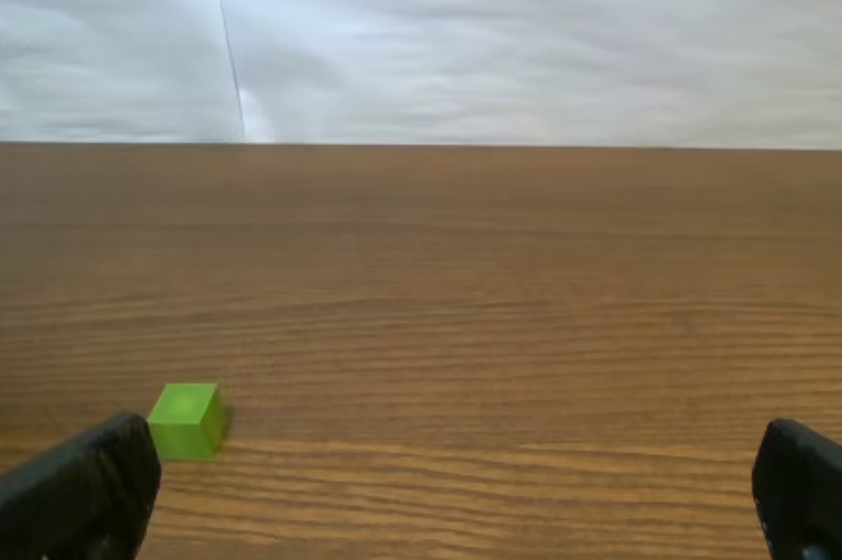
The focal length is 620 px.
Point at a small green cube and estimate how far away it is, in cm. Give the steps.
Location: (188, 418)
Opposite edges: (187, 384), (187, 457)
Span in pixels = 457 − 384 = 73 px
Real span ≈ 3.5 cm
Depth = focal length × real span ÷ span in pixels = 620 × 3.5 ÷ 73 = 29.7 cm
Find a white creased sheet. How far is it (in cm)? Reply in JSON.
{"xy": [38, 31], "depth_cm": 58.3}
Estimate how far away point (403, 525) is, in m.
0.27
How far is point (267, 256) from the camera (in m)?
0.46
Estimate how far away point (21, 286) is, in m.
0.43
